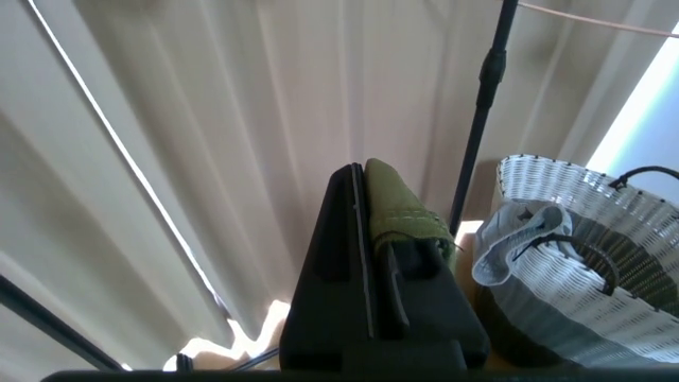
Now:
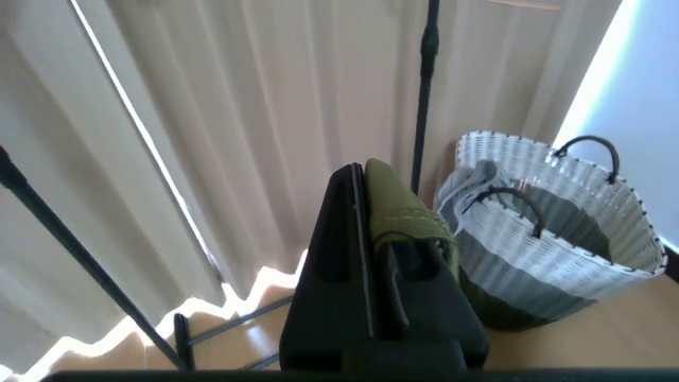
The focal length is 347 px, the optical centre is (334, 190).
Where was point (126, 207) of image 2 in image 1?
[120, 252]
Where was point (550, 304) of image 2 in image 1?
[609, 359]
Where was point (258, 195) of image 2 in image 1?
[272, 233]
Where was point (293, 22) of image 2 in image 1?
[322, 39]
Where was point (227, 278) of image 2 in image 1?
[235, 317]
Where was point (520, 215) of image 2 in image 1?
[586, 267]
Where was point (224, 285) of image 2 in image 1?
[231, 323]
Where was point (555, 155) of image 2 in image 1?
[612, 185]
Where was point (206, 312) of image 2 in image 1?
[212, 352]
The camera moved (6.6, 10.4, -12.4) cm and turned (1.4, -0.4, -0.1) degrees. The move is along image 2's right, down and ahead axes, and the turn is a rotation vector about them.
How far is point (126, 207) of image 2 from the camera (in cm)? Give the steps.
Match in image 1: (120, 252)
Lens distortion: small
Without the rotation = (120, 252) rotated by (-1.4, 0.4, 0.1) degrees = (122, 260)
Disparity in y = 260 - 207 = 53 px
Pixels from centre = 260 - 190 = 70 px
Depth = (focal length * move down - pixels from centre * move ahead) / disparity = (347 * 10.4 - 70 * (-12.4)) / 53 = (3608.8 - (-868)) / 53 = 4476.8 / 53 = 84.5 cm
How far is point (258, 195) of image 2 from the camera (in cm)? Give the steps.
Match in image 1: (272, 233)
Lens distortion: small
Without the rotation = (272, 233) rotated by (-1.4, 0.4, 0.1) degrees = (274, 241)
Disparity in y = 241 - 195 = 46 px
Pixels from centre = 241 - 190 = 51 px
Depth = (focal length * move down - pixels from centre * move ahead) / disparity = (347 * 10.4 - 51 * (-12.4)) / 46 = (3608.8 - (-632.4)) / 46 = 4241.2 / 46 = 92.2 cm
